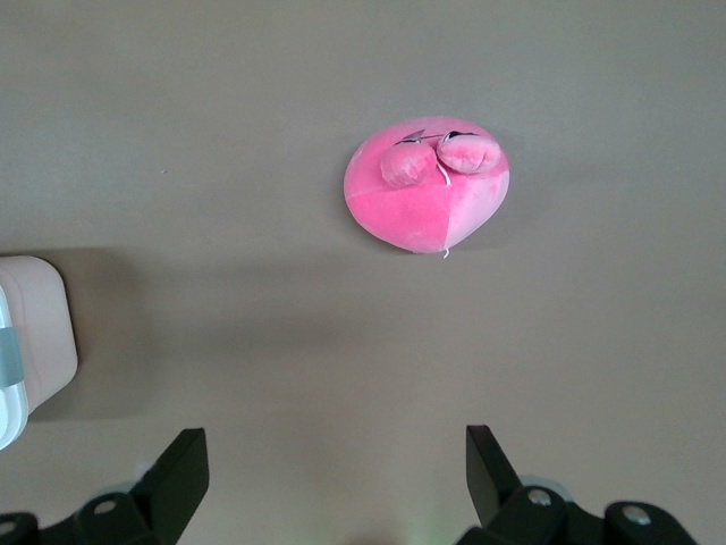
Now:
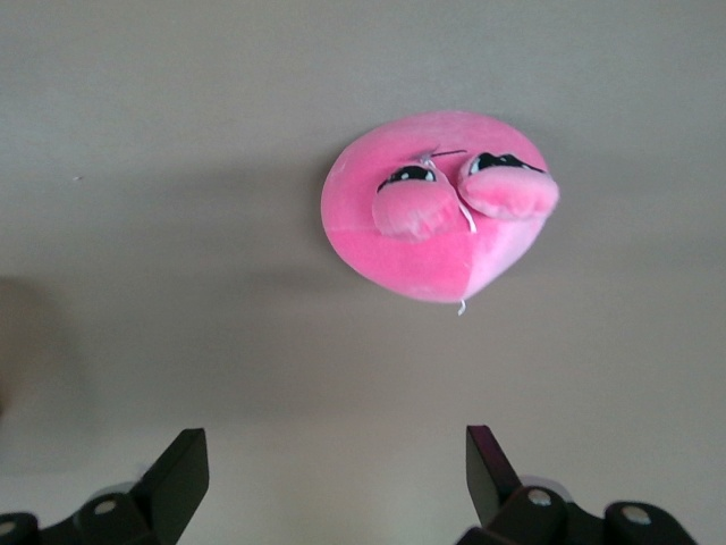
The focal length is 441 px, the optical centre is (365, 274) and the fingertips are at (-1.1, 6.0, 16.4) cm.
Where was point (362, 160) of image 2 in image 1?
[374, 144]
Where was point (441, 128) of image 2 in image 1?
[428, 124]
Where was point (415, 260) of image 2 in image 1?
[410, 208]
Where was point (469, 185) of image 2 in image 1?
[442, 147]
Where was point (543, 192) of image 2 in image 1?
[489, 147]
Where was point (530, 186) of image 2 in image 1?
[480, 143]
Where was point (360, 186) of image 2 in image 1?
[373, 160]
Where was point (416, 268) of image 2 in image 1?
[411, 215]
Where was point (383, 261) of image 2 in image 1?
[388, 212]
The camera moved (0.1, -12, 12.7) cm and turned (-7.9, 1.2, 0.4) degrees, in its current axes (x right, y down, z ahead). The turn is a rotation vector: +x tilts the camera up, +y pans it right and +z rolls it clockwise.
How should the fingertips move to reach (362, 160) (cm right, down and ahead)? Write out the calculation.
Match in image 1: (374, 144)
Lens distortion: small
Without the rotation = (374, 144) rotated by (7.9, -1.2, -0.4) degrees = (364, 75)
Shift in y = 75 - 160 = -85 px
Pixels from centre = 75 - 274 = -199 px
Depth = (focal length * move down - pixels from centre * move ahead) / shift = (441 * (-12) - (-199) * 12.7) / (-85) = (-5292 - (-2527.3)) / (-85) = -2764.7 / (-85) = 32.5 cm
Right of the camera = (x - centre x) * depth / focal length = (362 - 365) * 32.5 / 441 = -0.2 cm
Down from the camera = (y - centre y) * depth / focal length = (160 - 274) * 32.5 / 441 = -8.4 cm
From the fingertips = (right, down, depth) - fingertips = (-0.2, -8.4, 32.5) - (-1.1, 6.0, 16.4) = (0.9, -14.4, 16.1) cm
Between the fingers? no
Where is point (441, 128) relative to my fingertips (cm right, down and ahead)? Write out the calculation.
Match in image 1: (428, 124)
Lens distortion: small
Without the rotation = (428, 124) rotated by (7.9, -1.2, -0.4) degrees = (421, 52)
Shift in y = 52 - 128 = -76 px
Pixels from centre = 52 - 274 = -222 px
Depth = (focal length * move down - pixels from centre * move ahead) / shift = (441 * (-12) - (-222) * 12.7) / (-76) = (-5292 - (-2819.4)) / (-76) = -2472.6 / (-76) = 32.5 cm
Right of the camera = (x - centre x) * depth / focal length = (441 - 365) * 32.5 / 441 = 5.6 cm
Down from the camera = (y - centre y) * depth / focal length = (128 - 274) * 32.5 / 441 = -10.8 cm
From the fingertips = (right, down, depth) - fingertips = (5.6, -10.8, 32.5) - (-1.1, 6.0, 16.4) = (6.7, -16.8, 16.1) cm
Between the fingers? no
